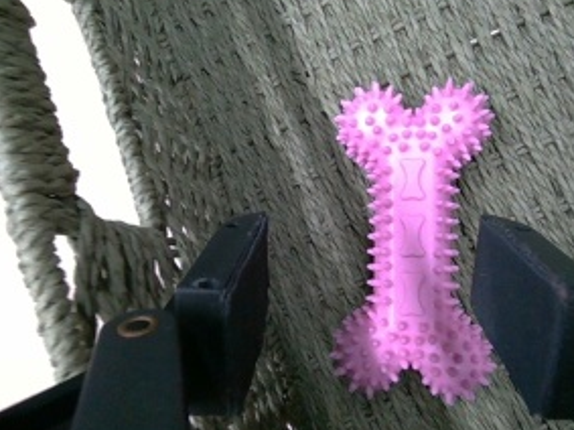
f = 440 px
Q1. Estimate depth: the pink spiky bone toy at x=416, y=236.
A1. ~6.0 inches

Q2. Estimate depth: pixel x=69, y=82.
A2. ~9.5 inches

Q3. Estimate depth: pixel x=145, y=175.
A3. ~5.5 inches

